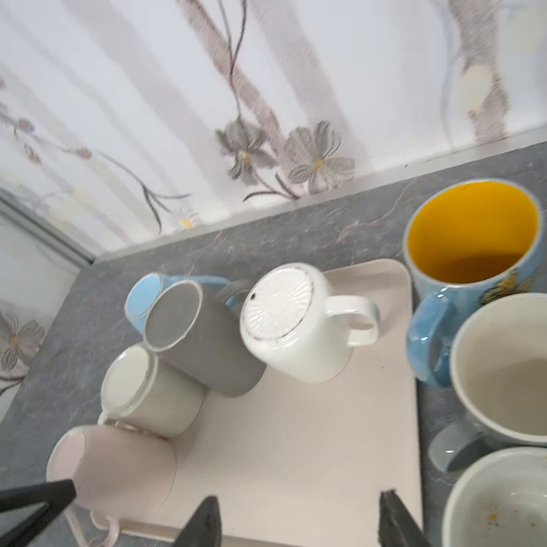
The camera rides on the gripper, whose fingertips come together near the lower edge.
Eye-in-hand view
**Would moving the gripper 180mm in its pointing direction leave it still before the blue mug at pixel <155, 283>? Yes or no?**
Yes

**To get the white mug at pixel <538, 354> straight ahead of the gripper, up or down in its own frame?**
Down

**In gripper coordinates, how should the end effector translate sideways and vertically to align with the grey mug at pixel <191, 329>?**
Left by 94mm / down by 77mm

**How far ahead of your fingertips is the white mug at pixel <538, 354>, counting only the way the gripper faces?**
About 134mm

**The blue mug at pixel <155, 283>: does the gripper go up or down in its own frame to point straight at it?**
Down

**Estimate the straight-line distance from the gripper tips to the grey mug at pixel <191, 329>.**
About 257mm

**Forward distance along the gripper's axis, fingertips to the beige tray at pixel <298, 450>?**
About 192mm

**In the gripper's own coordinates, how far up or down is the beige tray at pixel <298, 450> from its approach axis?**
Down by 182mm

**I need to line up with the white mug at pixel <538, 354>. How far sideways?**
Right by 157mm

